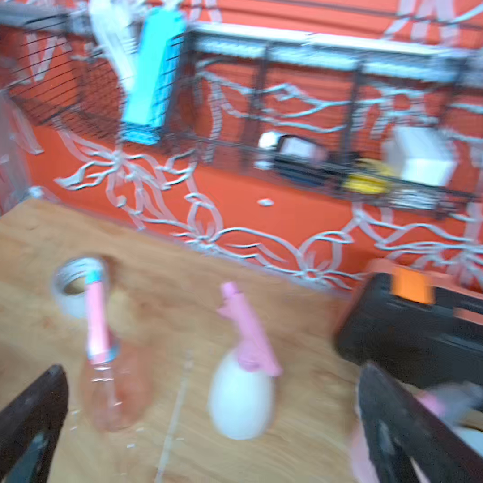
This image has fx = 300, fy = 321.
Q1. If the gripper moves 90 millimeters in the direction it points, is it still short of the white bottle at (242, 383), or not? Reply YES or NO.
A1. YES

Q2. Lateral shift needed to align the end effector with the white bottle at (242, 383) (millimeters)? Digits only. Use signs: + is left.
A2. -30

